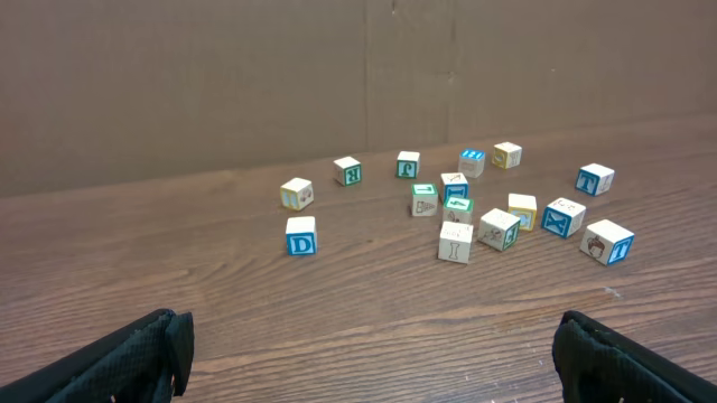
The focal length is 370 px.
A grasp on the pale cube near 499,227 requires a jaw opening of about 4.3 centimetres.
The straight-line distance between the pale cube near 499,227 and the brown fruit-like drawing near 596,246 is 9.7 centimetres.
